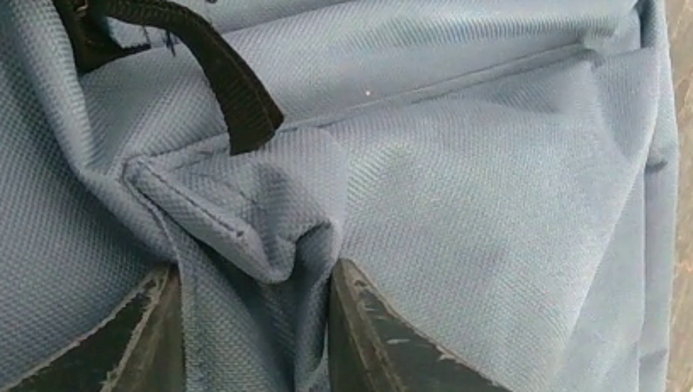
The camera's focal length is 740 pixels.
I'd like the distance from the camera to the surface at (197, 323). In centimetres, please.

13.9 centimetres

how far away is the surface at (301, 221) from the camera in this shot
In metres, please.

0.142 metres

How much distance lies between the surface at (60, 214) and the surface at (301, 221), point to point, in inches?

1.8 inches

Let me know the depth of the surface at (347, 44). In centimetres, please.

17.7 centimetres

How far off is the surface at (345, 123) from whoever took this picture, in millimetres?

172 millimetres

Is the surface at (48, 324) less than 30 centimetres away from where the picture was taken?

Yes

